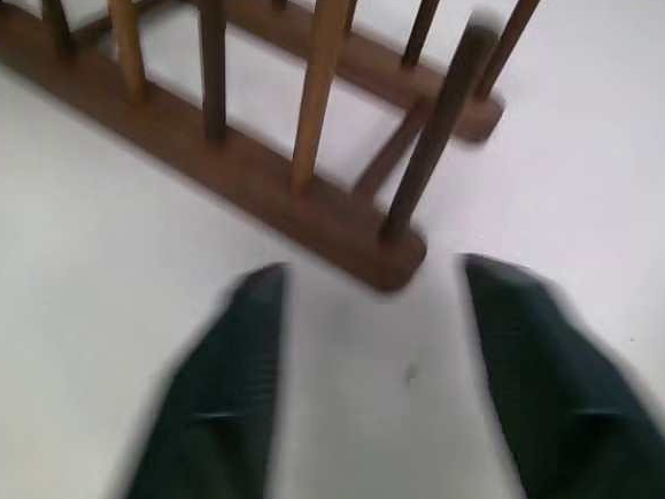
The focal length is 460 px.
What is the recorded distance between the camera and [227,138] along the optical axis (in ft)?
0.562

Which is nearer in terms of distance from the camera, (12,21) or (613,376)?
(613,376)

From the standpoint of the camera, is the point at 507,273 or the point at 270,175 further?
the point at 270,175

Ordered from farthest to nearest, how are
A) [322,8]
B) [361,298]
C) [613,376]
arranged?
1. [361,298]
2. [322,8]
3. [613,376]

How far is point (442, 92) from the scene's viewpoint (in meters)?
0.111

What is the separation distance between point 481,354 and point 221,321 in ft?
0.176

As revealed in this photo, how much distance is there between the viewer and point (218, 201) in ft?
0.595

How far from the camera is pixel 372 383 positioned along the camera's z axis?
0.138 meters

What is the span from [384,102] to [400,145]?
0.153ft

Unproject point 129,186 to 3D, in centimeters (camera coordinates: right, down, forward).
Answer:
(-8.0, -2.5, 17.8)

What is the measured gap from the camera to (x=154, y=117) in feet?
0.565

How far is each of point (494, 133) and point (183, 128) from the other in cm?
15.2

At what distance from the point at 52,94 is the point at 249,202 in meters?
0.107

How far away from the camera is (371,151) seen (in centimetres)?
20.8

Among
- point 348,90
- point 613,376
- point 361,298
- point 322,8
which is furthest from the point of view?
point 348,90

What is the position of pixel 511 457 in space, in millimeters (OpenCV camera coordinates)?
(31, 36, 79)

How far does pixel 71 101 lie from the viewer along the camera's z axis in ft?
0.621

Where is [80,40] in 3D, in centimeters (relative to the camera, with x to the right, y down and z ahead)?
(-11.0, -9.1, 19.5)

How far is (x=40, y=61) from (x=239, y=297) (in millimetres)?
165

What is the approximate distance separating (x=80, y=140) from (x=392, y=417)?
165 millimetres

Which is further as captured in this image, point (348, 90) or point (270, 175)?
point (348, 90)

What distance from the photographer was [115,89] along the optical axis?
0.584 feet

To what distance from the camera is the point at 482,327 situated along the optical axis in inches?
3.70
